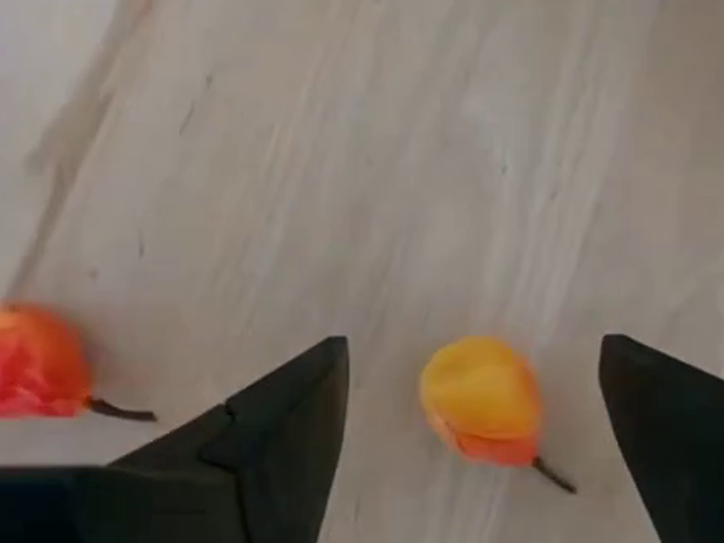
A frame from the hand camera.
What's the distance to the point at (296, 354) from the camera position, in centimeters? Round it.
Approx. 15 cm
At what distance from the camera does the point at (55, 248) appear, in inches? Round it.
Approx. 6 in
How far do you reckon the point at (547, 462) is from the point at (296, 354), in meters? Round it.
Approx. 0.07 m
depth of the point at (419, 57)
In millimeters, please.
Approx. 156 mm
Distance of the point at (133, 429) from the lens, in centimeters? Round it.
Approx. 15 cm
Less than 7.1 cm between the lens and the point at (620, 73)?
No
